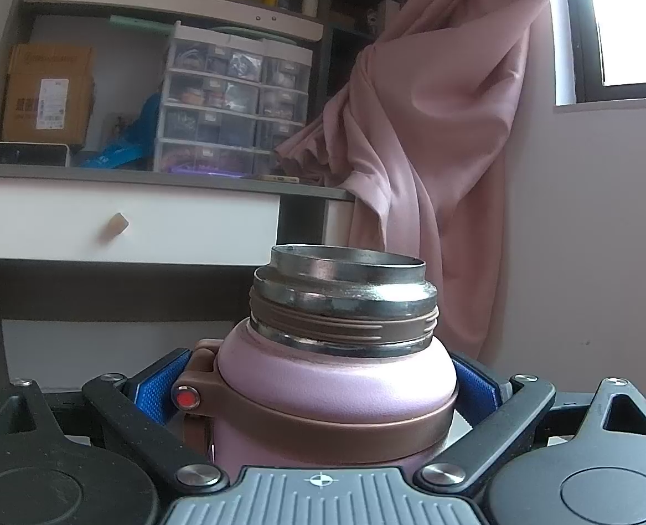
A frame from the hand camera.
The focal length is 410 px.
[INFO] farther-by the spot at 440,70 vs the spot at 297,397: 733mm
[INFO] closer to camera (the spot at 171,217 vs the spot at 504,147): the spot at 171,217
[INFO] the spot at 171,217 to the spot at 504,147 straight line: 730mm
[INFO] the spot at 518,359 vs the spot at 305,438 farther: the spot at 518,359
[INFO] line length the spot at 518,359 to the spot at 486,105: 575mm
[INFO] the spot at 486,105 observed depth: 815mm
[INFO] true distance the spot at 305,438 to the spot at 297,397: 11mm
